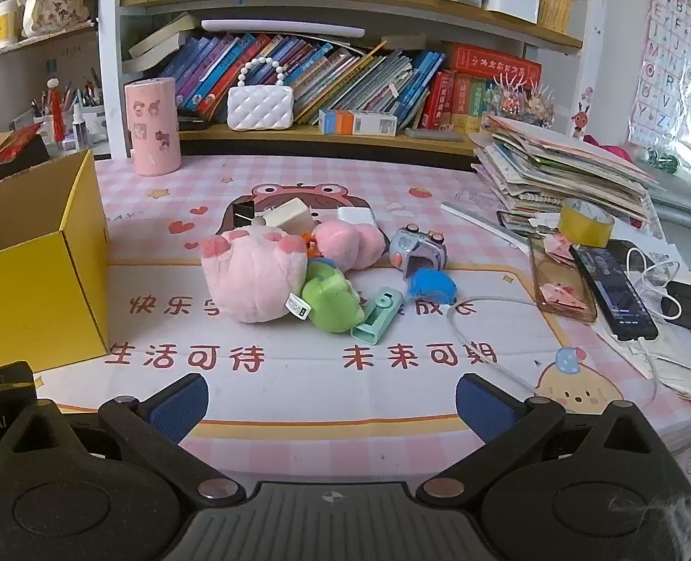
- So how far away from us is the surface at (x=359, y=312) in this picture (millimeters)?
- That's 309 mm.
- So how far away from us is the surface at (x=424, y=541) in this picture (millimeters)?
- That's 44 mm.
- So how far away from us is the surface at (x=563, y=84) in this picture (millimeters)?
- That's 669 mm.
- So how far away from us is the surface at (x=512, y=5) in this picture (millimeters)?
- That's 527 mm.
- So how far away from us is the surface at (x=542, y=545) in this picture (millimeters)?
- That's 40 mm.
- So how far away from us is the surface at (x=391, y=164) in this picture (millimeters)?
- That's 702 mm.
